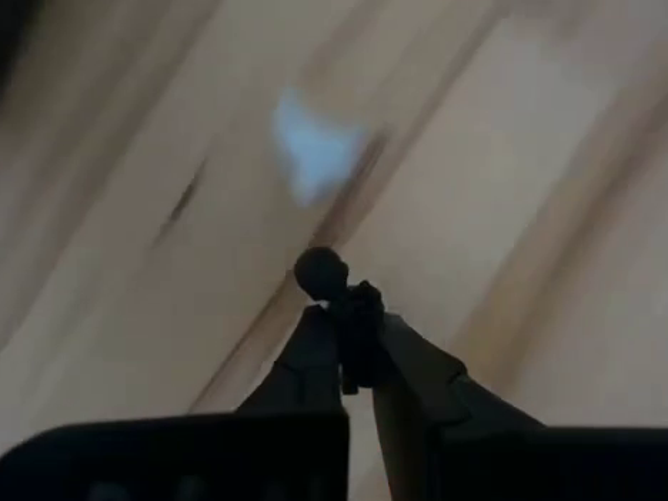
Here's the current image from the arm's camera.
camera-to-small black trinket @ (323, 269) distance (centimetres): 10.6
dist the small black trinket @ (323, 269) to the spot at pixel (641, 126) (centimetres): 11.1
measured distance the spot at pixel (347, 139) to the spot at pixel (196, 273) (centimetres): 5.9
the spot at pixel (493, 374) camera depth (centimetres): 14.0
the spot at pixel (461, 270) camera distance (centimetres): 13.9
